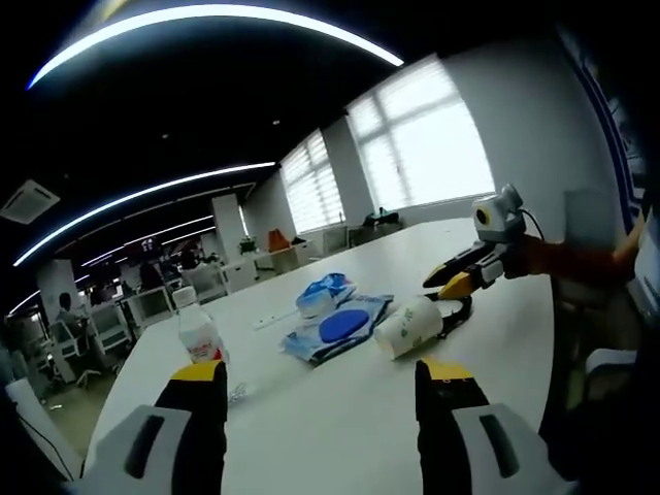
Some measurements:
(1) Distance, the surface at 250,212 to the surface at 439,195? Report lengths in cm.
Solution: About 478.2 cm.
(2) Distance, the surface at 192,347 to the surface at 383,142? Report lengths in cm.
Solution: About 303.0 cm.
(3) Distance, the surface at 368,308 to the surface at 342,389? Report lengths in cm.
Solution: About 21.3 cm.
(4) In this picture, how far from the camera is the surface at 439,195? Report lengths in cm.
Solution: Depth: 220.8 cm.
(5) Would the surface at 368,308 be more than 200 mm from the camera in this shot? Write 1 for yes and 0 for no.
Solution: 1
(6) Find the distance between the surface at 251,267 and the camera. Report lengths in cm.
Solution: 324.3 cm or so.
